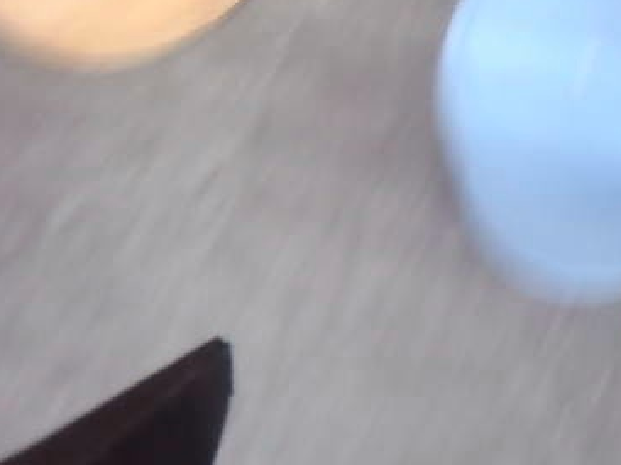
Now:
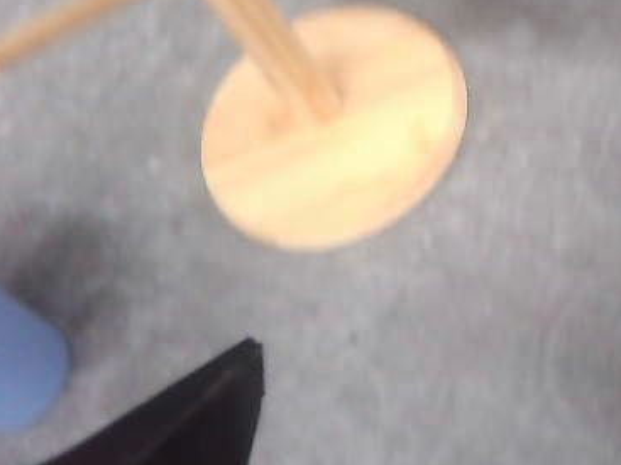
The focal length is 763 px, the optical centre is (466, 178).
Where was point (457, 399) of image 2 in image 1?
[365, 237]
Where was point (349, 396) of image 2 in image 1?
[222, 252]
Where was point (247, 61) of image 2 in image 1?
out of view
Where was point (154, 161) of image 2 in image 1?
out of view
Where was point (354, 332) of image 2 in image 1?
[212, 167]
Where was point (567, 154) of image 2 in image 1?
out of view
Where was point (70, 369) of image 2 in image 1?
out of view
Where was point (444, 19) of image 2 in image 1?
out of view
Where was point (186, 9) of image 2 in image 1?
out of view
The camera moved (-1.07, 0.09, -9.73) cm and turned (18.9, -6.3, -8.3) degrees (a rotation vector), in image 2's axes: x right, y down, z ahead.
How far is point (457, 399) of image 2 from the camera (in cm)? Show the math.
In image 1: (365, 237)
Lens distortion: small
Without the rotation = (365, 237) rotated by (-18.9, 6.3, 8.3) degrees = (418, 494)
Parallax in y = 494 - 399 = 95 px
Pixels from centre = 494 - 178 = 316 px
Depth = (focal length · move down - pixels from centre · move ahead) / parallax = (763 · 0.09 - 316 · (-9.73)) / 95 = (68.67 - (-3074.68)) / 95 = 3143.35 / 95 = 33.1 cm
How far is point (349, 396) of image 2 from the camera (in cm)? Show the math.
In image 1: (222, 252)
Lens distortion: small
Without the rotation = (222, 252) rotated by (-18.9, 6.3, 8.3) degrees = (269, 484)
Parallax in y = 484 - 396 = 88 px
Pixels from centre = 484 - 178 = 306 px
Depth = (focal length · move down - pixels from centre · move ahead) / parallax = (763 · 0.09 - 306 · (-9.73)) / 88 = (68.67 - (-2977.38)) / 88 = 3046.05 / 88 = 34.6 cm
